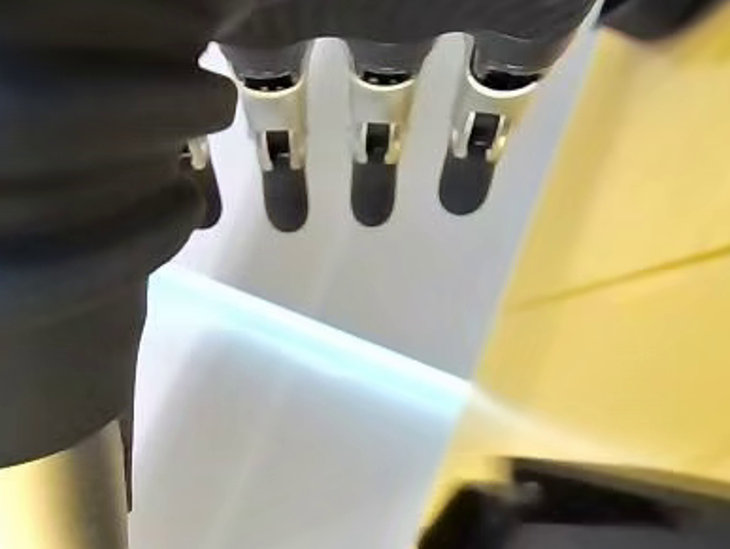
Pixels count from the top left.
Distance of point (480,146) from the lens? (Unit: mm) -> 154 mm.
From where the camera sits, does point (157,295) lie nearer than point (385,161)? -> No.
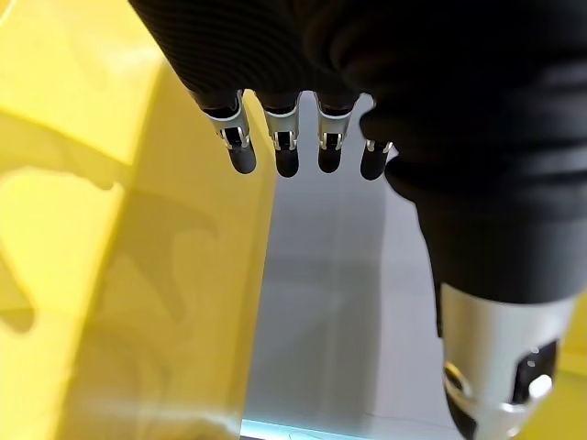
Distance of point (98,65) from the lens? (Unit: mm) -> 165 mm.
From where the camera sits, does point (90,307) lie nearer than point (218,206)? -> Yes.
